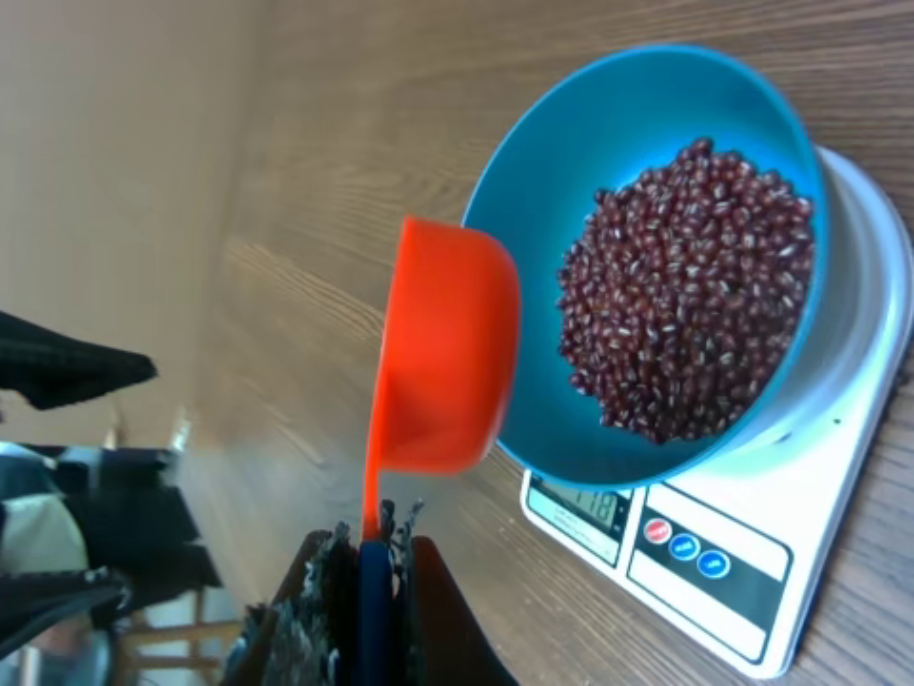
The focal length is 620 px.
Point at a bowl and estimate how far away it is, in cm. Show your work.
Pixel: (659, 96)
Opposite edges: (618, 53), (687, 467)
Size in the image = sqrt((687 - 618)**2 + (467 - 53)**2) = 420 px
Actual size ~ 16.1 cm
Distance from the camera = focal length * actual size / size in the image = 620 * 16.1 / 420 = 23.8 cm
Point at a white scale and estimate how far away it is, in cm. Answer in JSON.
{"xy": [711, 542], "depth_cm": 26.8}
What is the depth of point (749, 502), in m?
0.253
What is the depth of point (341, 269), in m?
0.626
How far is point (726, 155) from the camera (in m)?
0.254
